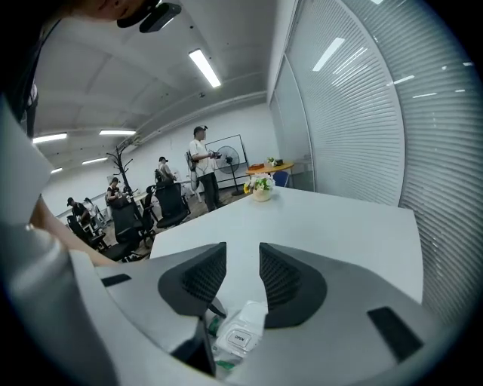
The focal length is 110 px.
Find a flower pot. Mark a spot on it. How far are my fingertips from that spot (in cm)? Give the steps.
Where the fingertips would meet: at (235, 244), depth ≈ 10.7 cm
Flower pot: at (260, 196), depth ≈ 73.7 cm
Ahead = object depth - fingertip depth = 73.7 - 10.7 = 63.0 cm
Right of the fingertips ≈ 12.7 cm
Down from the fingertips ≈ -1.6 cm
Straight-line distance = sqrt(ahead^2 + right^2 + down^2) = sqrt(63.0^2 + 12.7^2 + (-1.6)^2) = 64.3 cm
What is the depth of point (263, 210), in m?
0.629
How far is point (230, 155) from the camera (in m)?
3.623
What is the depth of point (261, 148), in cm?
374.8
